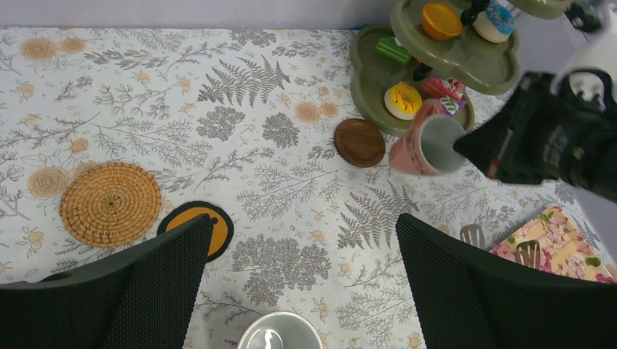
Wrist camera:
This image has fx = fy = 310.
[request] How far does the hand need to go straight ahead to be even with the floral cloth at (212, 105)? (Unit: mm) A rough figure will do. Use a full sentence.
[reply] Projected onto the approach axis, the distance from the fingertips to the floral cloth at (212, 105) comes to 304 mm.
[request] Operator check: the woven round coaster at (110, 205) left or right of TCP? Use a full sentence.
[reply] Aligning the TCP with the woven round coaster at (110, 205) requires a shift to the left.
[request] How far past the fingertips, in the pointing direction, is the pink mug at (438, 136)? (Unit: mm) A rough figure will do. Use a full sentence.
[reply] The along-axis distance from the fingertips to the pink mug at (438, 136) works out to 202 mm.
[request] Left/right offset of the floral cloth at (212, 105) with respect to the end effector? (Unit: mm) A rough figure will do. Use a full sentence.
[reply] Compared with the fingertips, the floral cloth at (212, 105) sits off to the side by 145 mm left.
[request] Does the end effector have to travel left to line up with the pink mug at (438, 136)?
[reply] no
